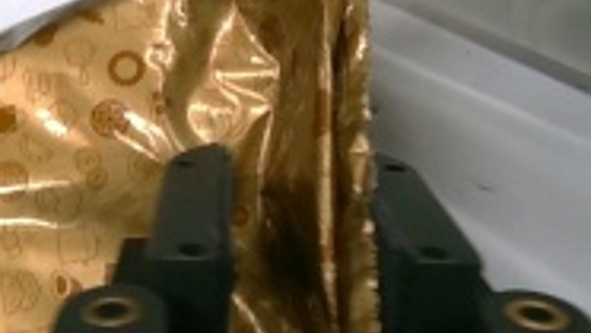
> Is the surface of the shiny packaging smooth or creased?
It is creased, with folds running through it.
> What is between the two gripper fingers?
The edge of a shiny gold package is between the gripper fingers.
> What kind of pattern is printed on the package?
Small brown food-like drawings and rings
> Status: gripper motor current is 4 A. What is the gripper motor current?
The gripper motor current is 4 A.
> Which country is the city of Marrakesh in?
Marrakesh is in Morocco.
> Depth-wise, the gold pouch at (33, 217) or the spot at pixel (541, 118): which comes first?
the gold pouch at (33, 217)
